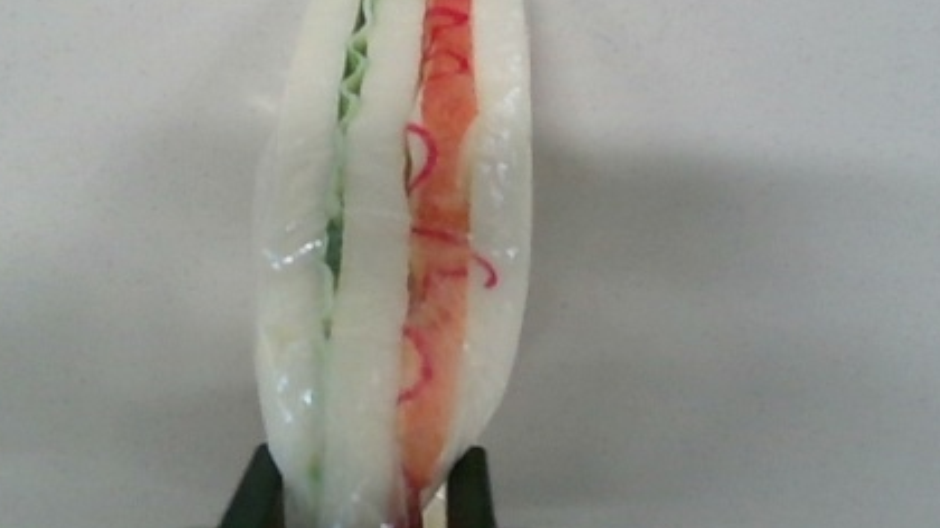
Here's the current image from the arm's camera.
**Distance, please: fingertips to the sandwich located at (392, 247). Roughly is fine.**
5 centimetres.

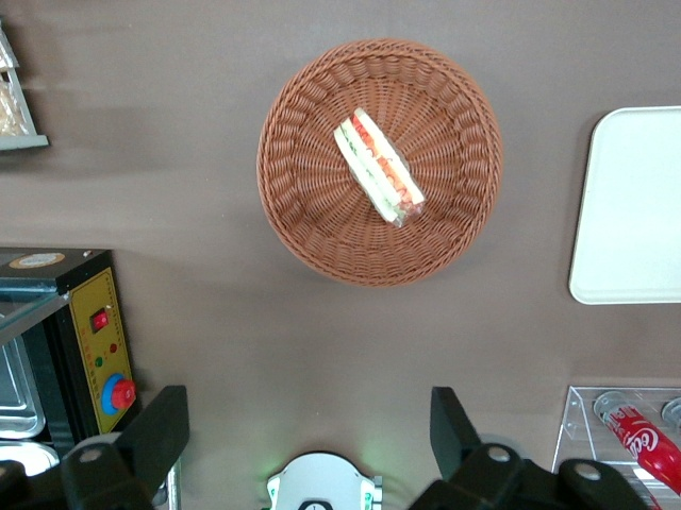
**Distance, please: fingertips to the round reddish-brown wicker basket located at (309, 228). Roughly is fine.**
40 centimetres.

